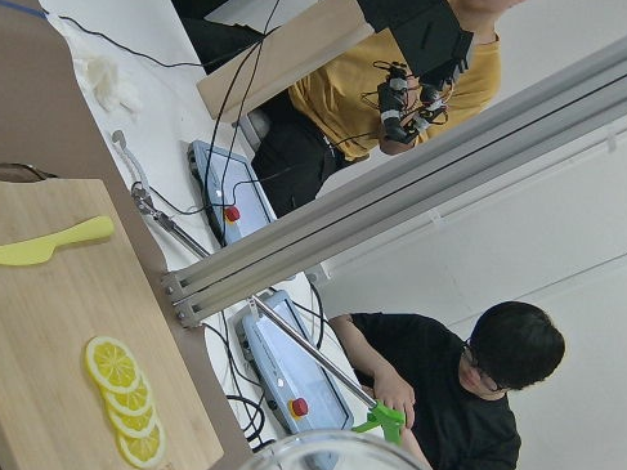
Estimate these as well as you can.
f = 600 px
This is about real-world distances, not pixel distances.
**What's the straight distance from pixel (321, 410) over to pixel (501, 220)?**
Around 1.58 m, point to point.

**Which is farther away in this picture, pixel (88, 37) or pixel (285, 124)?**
Probably pixel (285, 124).

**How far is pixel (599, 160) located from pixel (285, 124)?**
Somewhere around 1.33 m.

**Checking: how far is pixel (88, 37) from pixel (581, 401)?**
Around 2.24 m.

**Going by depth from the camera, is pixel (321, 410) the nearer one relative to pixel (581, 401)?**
Yes.

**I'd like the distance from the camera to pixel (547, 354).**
1.43 m.

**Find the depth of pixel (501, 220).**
It's about 2.43 m away.

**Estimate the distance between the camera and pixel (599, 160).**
It's 2.31 m away.

